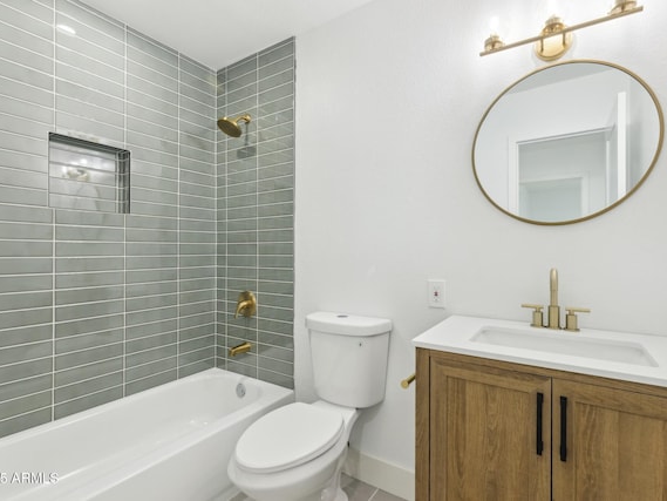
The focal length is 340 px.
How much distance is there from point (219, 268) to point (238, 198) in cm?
51

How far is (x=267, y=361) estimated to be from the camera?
7.17ft

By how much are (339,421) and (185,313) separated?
131 cm

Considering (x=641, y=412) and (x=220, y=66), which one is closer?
(x=641, y=412)

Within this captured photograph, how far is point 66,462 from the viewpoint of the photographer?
1.67 metres

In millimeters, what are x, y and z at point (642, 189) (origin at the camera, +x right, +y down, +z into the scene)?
(1078, -212, 1149)

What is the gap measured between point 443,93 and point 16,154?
194 centimetres

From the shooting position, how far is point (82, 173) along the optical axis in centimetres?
191

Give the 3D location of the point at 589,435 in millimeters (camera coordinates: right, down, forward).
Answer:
(665, 481, 863)

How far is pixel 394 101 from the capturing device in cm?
169

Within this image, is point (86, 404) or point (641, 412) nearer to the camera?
point (641, 412)

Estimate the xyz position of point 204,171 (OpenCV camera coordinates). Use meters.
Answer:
(-0.88, -0.54, 2.41)

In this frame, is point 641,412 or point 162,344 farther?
point 162,344

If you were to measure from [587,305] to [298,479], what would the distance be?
1.23 meters

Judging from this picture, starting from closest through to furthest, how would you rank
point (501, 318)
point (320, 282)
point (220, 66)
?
point (501, 318)
point (320, 282)
point (220, 66)

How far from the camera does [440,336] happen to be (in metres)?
1.18

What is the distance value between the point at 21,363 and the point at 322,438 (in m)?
1.41

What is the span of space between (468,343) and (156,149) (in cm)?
203

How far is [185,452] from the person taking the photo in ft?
4.87

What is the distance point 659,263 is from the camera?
113 cm

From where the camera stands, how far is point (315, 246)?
1.98 metres

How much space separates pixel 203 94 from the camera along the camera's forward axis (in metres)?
2.41

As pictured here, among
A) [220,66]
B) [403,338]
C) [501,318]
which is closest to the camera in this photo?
[501,318]
